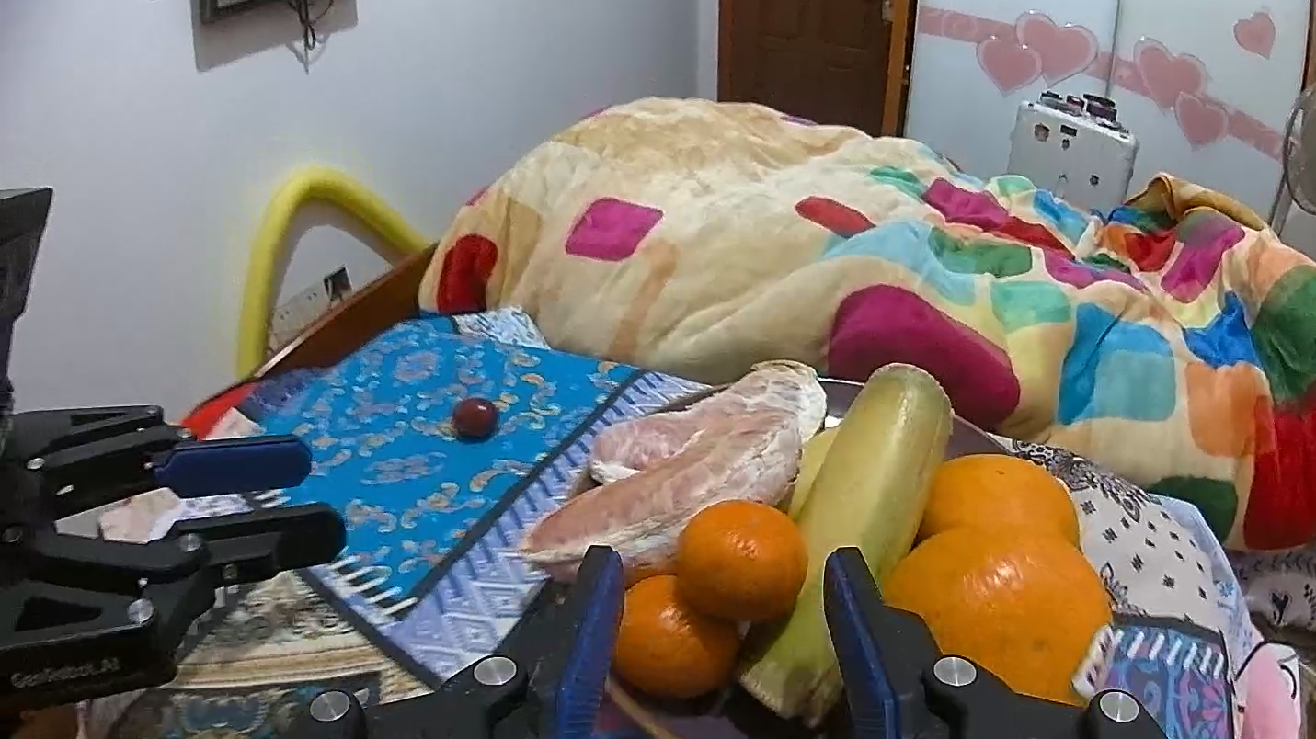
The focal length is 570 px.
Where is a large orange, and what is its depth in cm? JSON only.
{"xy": [1013, 603], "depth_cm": 10.9}
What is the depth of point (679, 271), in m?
0.498
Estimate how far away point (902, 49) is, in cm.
150.2
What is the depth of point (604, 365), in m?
0.321
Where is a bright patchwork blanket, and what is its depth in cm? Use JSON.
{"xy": [1157, 337], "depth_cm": 42.1}
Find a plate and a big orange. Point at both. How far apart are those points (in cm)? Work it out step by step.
Plate: at (727, 735), depth ≈ 14.1 cm
Big orange: at (738, 557), depth ≈ 13.5 cm
Gap across the image ≈ 5.4 cm
Depth gap = 14.1 - 13.5 = 0.6 cm
Total distance = √(gap across the image² + depth gap²) = √(5.4² + 0.6²) = 5.4 cm
